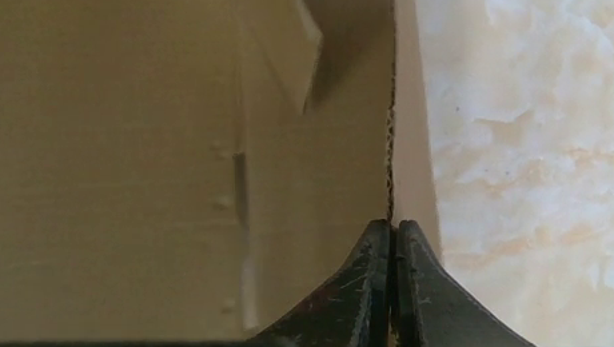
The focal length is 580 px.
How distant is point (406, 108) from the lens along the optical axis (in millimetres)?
228

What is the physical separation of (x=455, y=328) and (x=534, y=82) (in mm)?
189

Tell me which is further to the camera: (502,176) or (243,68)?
(502,176)

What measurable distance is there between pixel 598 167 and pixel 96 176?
0.21 m

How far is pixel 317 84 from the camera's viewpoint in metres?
0.23

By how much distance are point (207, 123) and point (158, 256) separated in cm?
5.4

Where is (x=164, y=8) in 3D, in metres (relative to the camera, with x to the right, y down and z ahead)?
(-0.050, -0.059, 0.215)

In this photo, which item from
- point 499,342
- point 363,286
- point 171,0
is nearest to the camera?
point 499,342

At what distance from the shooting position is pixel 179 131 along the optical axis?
22.4 centimetres

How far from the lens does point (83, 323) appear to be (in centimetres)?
23.5

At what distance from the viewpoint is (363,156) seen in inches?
9.22

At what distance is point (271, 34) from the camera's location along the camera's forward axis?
8.55 inches

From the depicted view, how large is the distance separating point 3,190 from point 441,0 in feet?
0.57

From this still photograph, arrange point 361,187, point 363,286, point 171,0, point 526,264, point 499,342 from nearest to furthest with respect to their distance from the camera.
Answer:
point 499,342
point 363,286
point 171,0
point 361,187
point 526,264

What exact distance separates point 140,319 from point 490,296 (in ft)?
0.49

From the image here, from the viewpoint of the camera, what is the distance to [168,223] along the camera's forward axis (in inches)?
9.09

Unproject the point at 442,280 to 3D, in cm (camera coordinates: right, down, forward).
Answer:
(2.4, 1.9, 9.9)

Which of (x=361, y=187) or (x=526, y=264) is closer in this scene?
(x=361, y=187)

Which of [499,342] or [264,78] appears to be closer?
[499,342]

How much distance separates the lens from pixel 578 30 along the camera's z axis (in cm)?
23.6

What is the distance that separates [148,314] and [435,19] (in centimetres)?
16.1

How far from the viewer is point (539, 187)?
25.2 centimetres

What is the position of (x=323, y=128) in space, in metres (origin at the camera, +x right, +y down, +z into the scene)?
(0.007, -0.018, 0.230)
